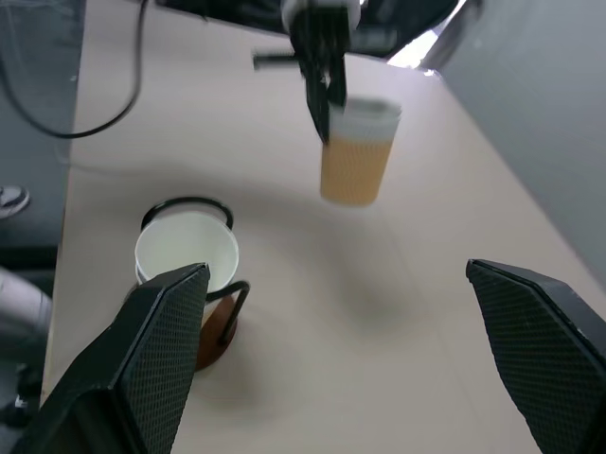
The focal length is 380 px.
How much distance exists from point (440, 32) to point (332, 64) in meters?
1.015

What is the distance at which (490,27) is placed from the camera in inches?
37.64

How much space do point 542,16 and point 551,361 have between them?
41.54 inches

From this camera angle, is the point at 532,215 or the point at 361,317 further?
the point at 532,215

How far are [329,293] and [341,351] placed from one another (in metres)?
0.067

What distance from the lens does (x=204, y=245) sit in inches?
11.28

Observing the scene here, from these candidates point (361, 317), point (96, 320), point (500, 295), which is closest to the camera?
point (500, 295)

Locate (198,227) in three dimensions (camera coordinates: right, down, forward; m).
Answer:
(-0.075, 0.000, 0.284)

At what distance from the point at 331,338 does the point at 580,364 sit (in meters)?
0.355

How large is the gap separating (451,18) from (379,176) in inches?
38.38

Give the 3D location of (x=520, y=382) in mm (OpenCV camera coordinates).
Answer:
(48, 34, 80)

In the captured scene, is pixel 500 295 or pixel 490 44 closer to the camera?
pixel 500 295

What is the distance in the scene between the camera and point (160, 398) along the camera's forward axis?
6.9 cm

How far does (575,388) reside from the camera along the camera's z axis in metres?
0.063

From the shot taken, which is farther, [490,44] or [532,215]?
[490,44]

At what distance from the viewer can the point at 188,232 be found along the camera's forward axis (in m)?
0.284

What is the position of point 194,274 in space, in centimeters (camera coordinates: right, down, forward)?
(-2.5, 1.2, 9.2)

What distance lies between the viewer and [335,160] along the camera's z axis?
0.354m

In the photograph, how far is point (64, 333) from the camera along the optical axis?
1.036ft

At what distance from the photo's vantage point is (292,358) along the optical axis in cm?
37.3

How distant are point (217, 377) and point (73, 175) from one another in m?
0.271

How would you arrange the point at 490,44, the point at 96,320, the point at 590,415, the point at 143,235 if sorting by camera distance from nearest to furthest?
the point at 590,415 → the point at 143,235 → the point at 96,320 → the point at 490,44

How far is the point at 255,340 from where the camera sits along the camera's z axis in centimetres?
37.0
